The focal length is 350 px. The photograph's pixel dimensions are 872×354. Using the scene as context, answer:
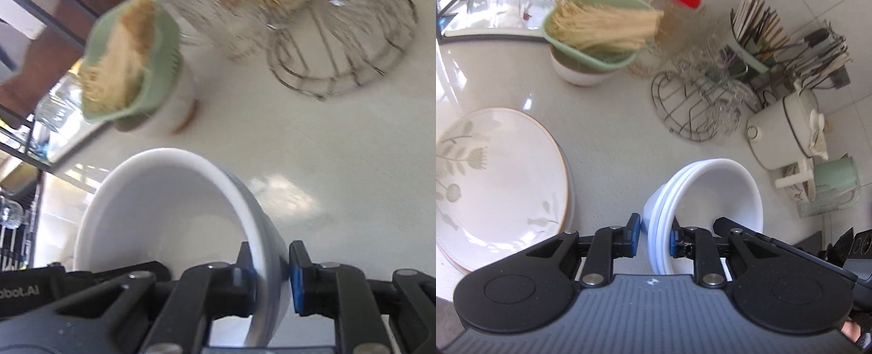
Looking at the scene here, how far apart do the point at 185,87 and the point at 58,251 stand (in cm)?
34.8

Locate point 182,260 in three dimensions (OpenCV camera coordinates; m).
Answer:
(-0.020, 0.047, 0.192)

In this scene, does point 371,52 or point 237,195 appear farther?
point 371,52

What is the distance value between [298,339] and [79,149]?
497 millimetres

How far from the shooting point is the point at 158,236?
0.634 ft

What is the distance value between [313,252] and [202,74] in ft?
0.946

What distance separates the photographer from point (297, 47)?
366mm

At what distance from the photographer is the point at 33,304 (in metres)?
0.132

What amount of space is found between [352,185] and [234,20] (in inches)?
9.00

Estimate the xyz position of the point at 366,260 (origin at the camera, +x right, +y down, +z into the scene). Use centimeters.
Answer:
(11.0, 6.5, 24.4)

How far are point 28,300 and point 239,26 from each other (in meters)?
0.350

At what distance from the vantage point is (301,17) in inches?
14.94

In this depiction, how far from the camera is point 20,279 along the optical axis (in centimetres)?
12.9

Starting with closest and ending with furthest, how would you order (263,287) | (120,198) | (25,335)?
(25,335) < (263,287) < (120,198)

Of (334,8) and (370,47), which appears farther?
(370,47)

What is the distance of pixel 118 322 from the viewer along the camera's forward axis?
0.070 meters

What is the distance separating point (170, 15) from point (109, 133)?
0.255 meters

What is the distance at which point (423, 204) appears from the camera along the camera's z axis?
0.230 meters

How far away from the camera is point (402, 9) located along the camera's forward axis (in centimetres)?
29.9

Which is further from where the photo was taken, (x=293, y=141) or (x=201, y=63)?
(x=201, y=63)

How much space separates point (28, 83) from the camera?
0.560 m

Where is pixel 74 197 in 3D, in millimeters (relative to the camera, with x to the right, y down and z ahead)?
(-238, 35, 550)

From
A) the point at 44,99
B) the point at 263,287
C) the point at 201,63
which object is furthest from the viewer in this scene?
the point at 44,99
